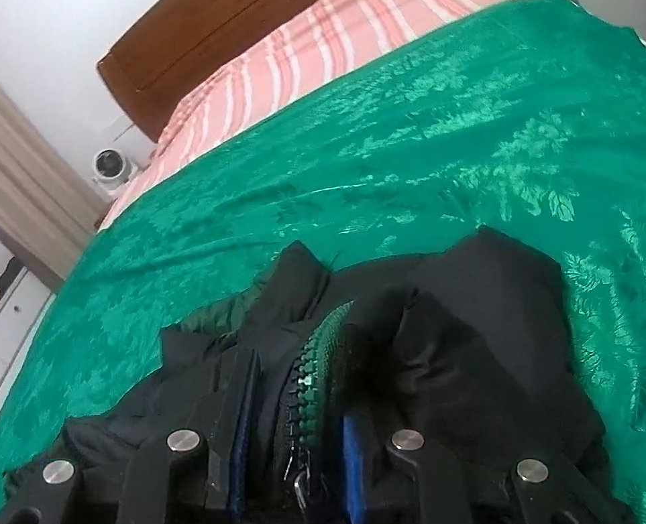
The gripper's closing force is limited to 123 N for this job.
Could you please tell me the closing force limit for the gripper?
123 N

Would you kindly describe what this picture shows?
A gripper's-eye view of a black padded garment with a zip, lying on a shiny green leaf-patterned cover over a bed with a pink and white striped sheet and a brown headboard.

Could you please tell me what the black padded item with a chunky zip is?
A black jacket, it appears

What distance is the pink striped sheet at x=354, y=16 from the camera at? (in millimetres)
About 1216 mm.

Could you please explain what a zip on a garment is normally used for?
It is used to fasten the garment closed or open it up.

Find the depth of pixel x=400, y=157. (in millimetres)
It's 547 mm away.

